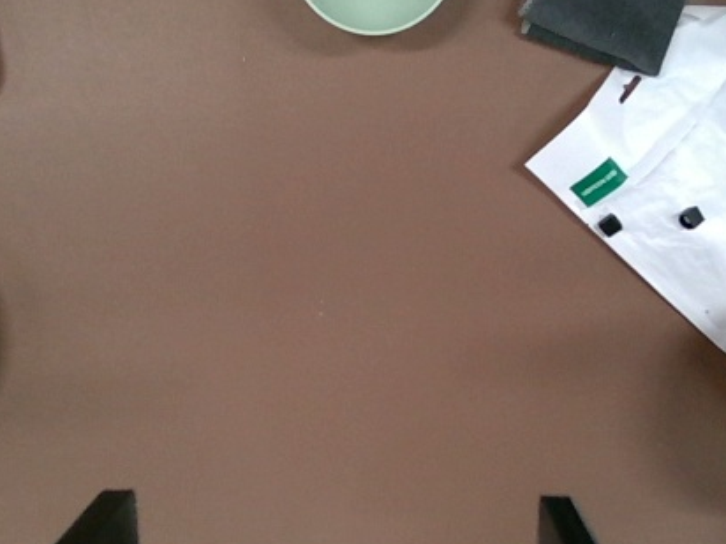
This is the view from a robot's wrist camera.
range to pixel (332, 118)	54.5 centimetres.
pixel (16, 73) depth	54.2 centimetres.
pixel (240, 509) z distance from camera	62.3 centimetres.
